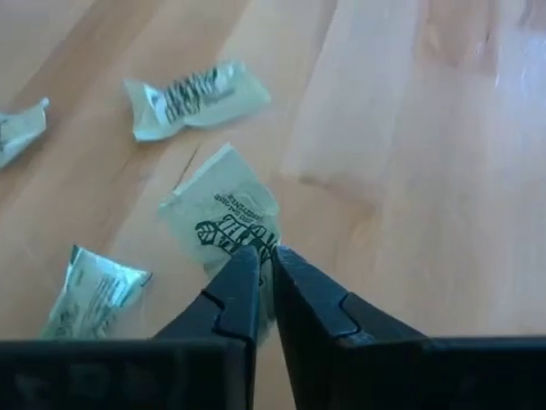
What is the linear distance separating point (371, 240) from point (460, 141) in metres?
0.07

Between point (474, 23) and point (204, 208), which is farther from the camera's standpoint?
point (474, 23)

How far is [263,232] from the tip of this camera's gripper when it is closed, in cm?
2.4

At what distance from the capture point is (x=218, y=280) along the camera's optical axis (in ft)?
0.27

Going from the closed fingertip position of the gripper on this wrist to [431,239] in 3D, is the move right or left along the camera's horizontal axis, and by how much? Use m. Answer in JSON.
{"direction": "right", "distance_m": 0.059}

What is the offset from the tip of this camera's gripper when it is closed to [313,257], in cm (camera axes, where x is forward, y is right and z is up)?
(2.5, 1.4, -0.1)

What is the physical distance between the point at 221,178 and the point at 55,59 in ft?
0.34

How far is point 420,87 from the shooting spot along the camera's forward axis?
184 mm

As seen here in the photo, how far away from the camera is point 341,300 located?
73 mm

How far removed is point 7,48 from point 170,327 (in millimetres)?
179

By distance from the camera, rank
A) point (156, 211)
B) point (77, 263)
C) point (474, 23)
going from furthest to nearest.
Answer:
point (474, 23), point (156, 211), point (77, 263)

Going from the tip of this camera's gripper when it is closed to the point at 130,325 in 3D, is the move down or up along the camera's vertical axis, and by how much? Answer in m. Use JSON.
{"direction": "down", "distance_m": 0.021}

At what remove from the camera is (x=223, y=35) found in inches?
7.34

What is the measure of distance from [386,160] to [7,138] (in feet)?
0.50

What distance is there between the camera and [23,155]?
0.14 metres

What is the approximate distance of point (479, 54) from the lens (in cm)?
20.2

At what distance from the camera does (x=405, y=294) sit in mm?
133

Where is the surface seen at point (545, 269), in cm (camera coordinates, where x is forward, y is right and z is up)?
(14.5, 9.9, -2.4)

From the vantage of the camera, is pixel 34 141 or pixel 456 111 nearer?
pixel 34 141

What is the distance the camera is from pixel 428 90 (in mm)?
184

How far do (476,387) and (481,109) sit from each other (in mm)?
174

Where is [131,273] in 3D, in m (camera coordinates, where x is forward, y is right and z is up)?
(0.118, -0.047, -0.023)

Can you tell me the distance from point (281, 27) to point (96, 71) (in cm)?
9.6

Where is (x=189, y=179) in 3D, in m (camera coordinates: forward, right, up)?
(0.142, -0.033, 0.010)

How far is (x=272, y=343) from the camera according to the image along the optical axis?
0.391ft

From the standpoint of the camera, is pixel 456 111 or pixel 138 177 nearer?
pixel 138 177

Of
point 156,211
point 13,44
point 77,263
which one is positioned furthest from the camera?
point 13,44
